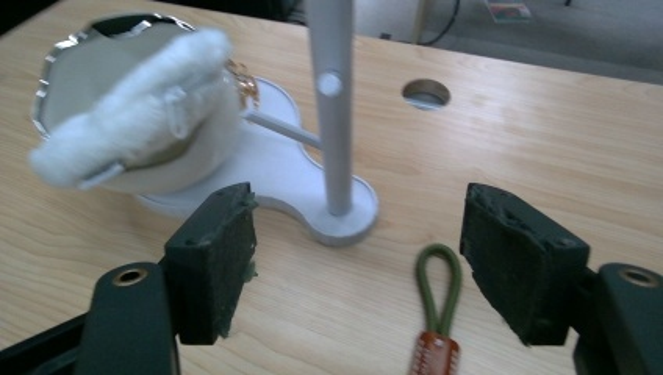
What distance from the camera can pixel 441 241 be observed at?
0.257m

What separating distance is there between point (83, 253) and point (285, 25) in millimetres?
346

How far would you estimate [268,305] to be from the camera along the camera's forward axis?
234 millimetres

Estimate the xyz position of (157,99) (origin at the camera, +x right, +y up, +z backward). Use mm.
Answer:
(-87, 44, -169)

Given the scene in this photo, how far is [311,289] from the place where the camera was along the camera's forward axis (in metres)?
0.239

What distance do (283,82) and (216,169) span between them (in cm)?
14.1

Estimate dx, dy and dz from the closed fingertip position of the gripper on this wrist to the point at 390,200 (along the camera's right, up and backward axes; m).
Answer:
(0.040, -0.005, -0.167)

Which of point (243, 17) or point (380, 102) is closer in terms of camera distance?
point (380, 102)

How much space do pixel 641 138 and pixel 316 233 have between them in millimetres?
311

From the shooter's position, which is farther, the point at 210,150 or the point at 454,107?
the point at 454,107

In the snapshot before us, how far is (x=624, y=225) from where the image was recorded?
259 millimetres

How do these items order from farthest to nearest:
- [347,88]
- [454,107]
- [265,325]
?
[454,107] → [265,325] → [347,88]

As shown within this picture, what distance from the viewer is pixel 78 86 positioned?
9.82 inches

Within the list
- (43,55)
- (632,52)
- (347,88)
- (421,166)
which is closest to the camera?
(347,88)

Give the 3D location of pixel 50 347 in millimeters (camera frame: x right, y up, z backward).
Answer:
(-49, -28, -59)

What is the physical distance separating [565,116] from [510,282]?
32.6cm

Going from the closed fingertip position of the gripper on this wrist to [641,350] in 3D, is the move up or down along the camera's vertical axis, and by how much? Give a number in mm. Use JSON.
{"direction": "down", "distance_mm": 17}

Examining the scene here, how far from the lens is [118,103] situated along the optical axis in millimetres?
163

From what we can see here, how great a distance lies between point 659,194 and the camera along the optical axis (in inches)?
10.78

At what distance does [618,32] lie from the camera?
1541mm

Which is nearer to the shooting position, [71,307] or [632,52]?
[71,307]

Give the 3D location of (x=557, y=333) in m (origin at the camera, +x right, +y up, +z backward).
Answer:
(0.048, -0.031, -0.072)

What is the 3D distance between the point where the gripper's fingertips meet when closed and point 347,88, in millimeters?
76

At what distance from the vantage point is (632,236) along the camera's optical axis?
9.97 inches

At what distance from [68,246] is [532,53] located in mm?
1735

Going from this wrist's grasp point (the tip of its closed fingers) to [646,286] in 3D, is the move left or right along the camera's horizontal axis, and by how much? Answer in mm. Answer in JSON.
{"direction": "right", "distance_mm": 47}

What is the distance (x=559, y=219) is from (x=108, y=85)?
0.366 m
